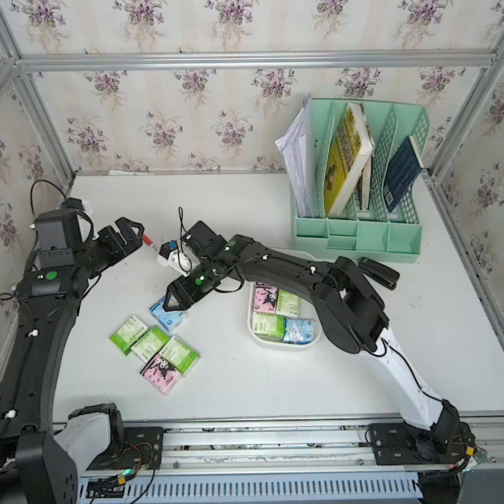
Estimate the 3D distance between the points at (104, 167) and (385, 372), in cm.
100.5
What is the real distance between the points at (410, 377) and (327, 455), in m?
0.257
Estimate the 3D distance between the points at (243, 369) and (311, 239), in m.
0.347
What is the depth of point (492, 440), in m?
0.771
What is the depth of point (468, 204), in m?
1.121
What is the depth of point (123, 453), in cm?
73.6
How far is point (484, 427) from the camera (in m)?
0.789
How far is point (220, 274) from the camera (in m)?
0.739
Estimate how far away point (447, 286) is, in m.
0.984
